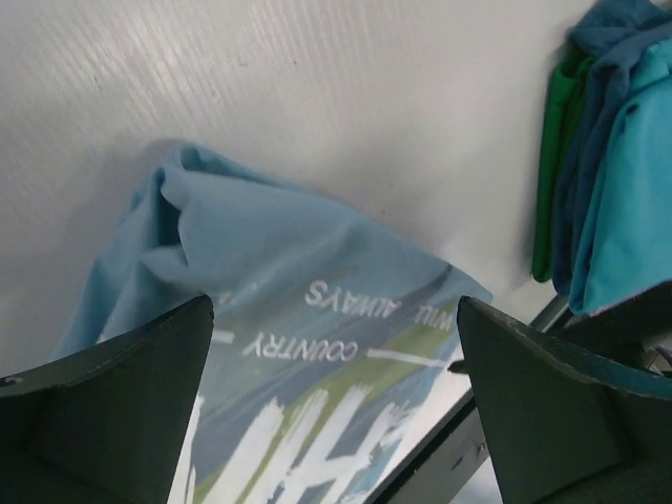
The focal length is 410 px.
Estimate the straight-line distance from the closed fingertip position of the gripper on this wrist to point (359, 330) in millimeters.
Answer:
80

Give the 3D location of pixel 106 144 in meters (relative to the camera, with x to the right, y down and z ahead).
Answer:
(-0.083, -0.041, 0.147)

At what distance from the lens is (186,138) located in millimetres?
162

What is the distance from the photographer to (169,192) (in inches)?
5.19

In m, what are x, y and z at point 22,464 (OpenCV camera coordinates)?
(-0.048, 0.031, 0.062)

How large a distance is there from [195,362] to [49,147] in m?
0.087

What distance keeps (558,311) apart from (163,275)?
479 mm

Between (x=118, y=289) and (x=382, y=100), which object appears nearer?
(x=118, y=289)

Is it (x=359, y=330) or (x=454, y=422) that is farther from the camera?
(x=454, y=422)

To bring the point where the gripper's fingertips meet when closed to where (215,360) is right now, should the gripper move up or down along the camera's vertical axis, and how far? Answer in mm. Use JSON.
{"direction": "down", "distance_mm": 27}

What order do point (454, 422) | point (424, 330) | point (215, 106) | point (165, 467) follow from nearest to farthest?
point (165, 467)
point (215, 106)
point (424, 330)
point (454, 422)

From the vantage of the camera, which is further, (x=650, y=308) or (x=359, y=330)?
(x=359, y=330)

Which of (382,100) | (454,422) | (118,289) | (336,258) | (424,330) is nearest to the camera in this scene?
(118,289)

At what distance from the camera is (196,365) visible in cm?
13.3

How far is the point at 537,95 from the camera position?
300mm

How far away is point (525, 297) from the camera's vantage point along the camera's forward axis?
423 millimetres

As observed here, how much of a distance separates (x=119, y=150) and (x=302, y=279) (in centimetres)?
8.8

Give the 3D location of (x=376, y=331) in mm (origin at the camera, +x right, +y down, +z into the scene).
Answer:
(22, 42, 236)

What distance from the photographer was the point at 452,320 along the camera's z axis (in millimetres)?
276

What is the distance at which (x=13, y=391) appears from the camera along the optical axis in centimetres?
6.7

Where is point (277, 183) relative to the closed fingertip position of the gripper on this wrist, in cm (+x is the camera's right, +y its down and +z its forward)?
(-2.7, -5.2, 4.3)

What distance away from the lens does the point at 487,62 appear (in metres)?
0.254

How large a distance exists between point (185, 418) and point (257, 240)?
63 millimetres

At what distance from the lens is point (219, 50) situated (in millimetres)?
158

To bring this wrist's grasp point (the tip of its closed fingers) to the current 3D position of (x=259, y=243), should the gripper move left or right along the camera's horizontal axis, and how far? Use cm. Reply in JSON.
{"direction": "left", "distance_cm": 2.7}

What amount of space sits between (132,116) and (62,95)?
22mm
